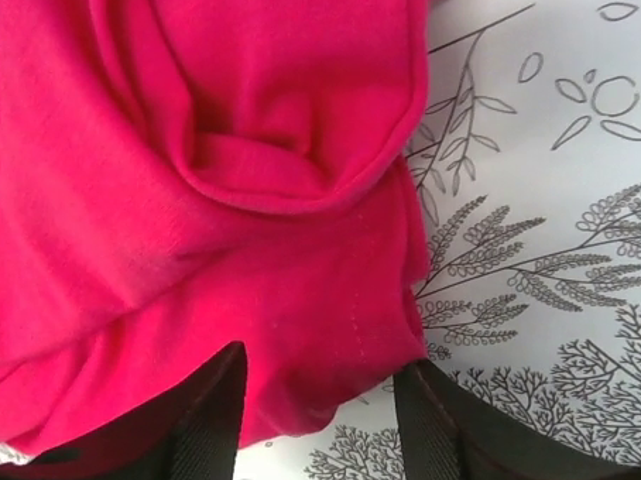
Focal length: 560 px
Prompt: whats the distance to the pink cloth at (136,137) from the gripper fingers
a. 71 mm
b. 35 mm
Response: a. 71 mm

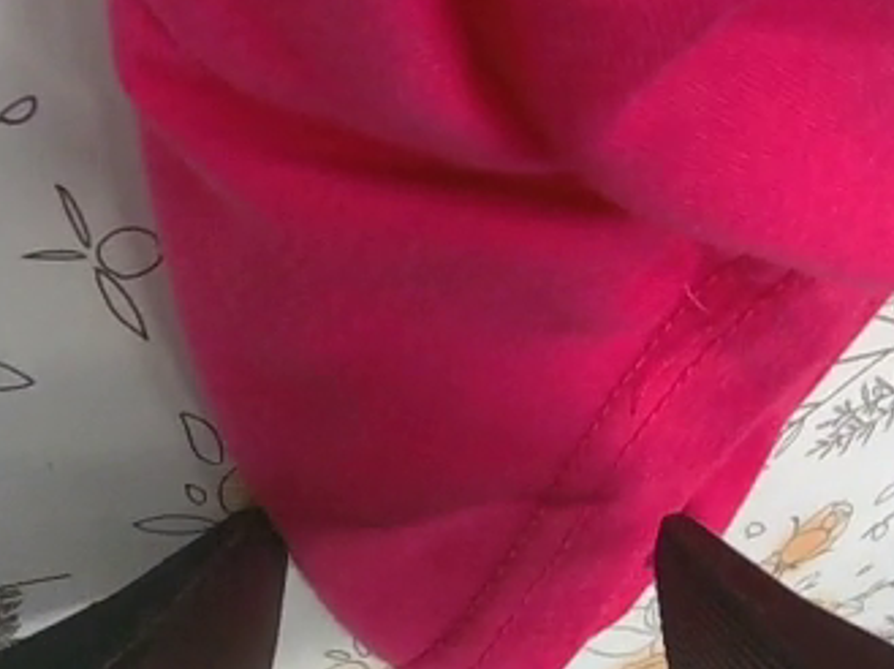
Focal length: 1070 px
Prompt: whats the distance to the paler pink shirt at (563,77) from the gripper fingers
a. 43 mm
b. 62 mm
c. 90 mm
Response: c. 90 mm

